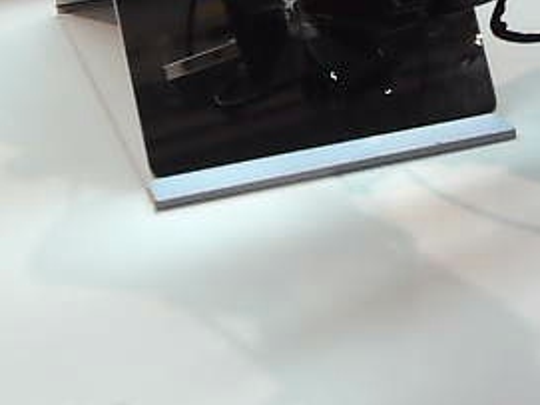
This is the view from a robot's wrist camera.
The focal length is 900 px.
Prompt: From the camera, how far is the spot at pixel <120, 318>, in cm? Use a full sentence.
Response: The spot at pixel <120, 318> is at a depth of 36.0 cm.

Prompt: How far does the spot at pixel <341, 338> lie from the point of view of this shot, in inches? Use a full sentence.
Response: The distance from the camera to the spot at pixel <341, 338> is 14.0 in.

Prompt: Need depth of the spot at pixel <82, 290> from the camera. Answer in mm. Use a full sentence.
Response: From the viewpoint of this photo, the spot at pixel <82, 290> is 374 mm away.

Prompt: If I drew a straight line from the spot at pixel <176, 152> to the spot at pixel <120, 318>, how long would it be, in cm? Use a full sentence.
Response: A straight line from the spot at pixel <176, 152> to the spot at pixel <120, 318> would be 10.8 cm long.

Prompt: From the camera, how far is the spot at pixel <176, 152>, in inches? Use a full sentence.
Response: Looking through the camera, the spot at pixel <176, 152> is about 17.4 in away.

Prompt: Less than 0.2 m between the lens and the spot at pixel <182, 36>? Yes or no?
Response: No

